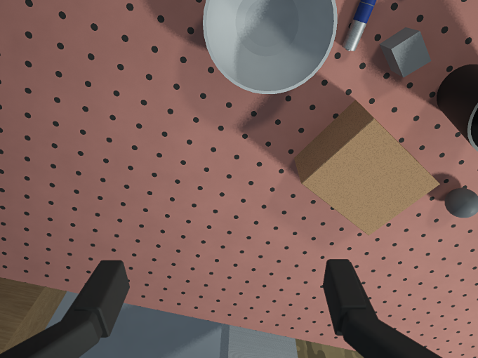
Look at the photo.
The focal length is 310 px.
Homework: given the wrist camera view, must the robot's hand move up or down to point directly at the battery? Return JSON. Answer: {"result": "up"}
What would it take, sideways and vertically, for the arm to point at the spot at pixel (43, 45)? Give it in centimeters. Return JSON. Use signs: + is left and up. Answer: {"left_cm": 20.5, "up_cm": 5.8}
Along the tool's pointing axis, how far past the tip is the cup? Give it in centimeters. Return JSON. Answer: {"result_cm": 19.7}
